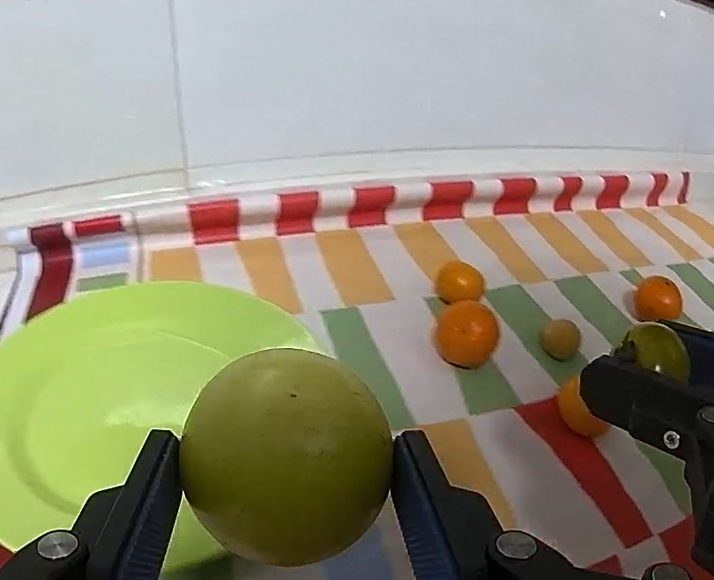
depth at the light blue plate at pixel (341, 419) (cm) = not in this picture
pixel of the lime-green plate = (81, 403)
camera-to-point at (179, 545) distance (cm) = 20.3
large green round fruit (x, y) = (288, 456)
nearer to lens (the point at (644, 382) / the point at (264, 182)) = point at (644, 382)
